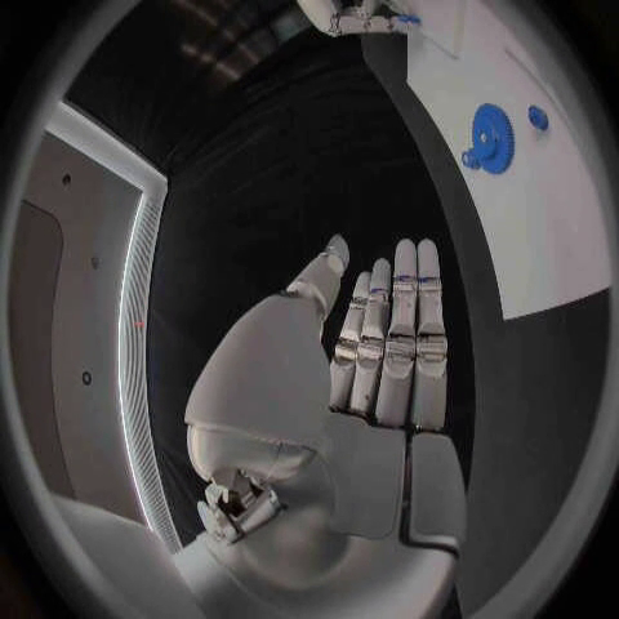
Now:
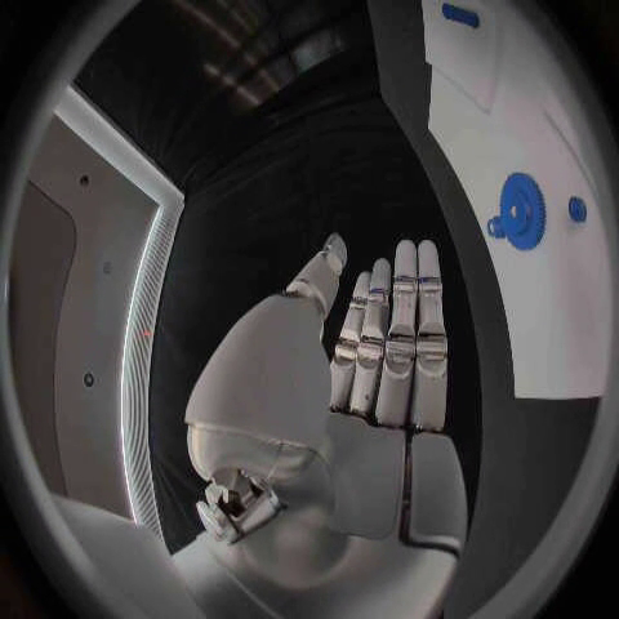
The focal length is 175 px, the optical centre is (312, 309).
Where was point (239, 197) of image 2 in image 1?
[224, 172]
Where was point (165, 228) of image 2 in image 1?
[150, 214]
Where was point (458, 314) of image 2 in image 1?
[448, 267]
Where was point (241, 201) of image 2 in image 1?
[227, 175]
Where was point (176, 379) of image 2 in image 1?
[172, 363]
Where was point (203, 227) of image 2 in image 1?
[189, 206]
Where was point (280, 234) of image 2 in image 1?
[268, 201]
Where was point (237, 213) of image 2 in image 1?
[223, 187]
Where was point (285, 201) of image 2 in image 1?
[271, 170]
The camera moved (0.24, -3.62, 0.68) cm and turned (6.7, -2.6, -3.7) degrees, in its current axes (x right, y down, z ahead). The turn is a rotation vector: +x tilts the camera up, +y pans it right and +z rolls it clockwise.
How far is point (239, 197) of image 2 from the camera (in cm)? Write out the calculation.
In image 1: (224, 172)
Lens distortion: too large to triangulate
Depth by eye ≈ 91.3 cm
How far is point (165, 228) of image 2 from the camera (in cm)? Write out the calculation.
In image 1: (150, 214)
Lens distortion: too large to triangulate
Depth by eye ≈ 108.8 cm
